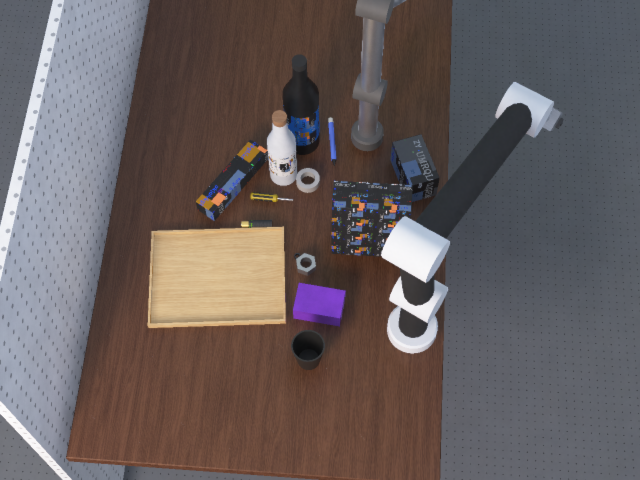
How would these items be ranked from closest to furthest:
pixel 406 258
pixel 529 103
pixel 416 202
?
pixel 406 258 → pixel 529 103 → pixel 416 202

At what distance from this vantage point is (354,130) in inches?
92.05

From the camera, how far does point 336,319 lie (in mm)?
2140

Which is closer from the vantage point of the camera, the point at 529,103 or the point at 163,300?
the point at 529,103

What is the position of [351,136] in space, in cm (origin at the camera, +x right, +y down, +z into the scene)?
(7.0, -23.0, 235.1)

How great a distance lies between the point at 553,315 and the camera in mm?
2871

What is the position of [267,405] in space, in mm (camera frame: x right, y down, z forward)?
(-104, 328, 2098)

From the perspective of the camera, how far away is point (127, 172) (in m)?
2.335

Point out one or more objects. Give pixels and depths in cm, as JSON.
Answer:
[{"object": "block", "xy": [319, 304], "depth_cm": 214.5}]

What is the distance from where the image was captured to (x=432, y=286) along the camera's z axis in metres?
1.887

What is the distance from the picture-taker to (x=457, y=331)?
2852mm

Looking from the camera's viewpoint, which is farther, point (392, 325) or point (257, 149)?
point (257, 149)

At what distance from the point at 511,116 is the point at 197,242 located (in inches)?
28.44

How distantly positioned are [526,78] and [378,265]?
1229 millimetres

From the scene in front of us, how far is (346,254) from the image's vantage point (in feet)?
7.355

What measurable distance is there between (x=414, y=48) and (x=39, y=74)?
3.171 feet

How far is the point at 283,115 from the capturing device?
2125 mm

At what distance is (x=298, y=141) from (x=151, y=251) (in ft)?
1.298
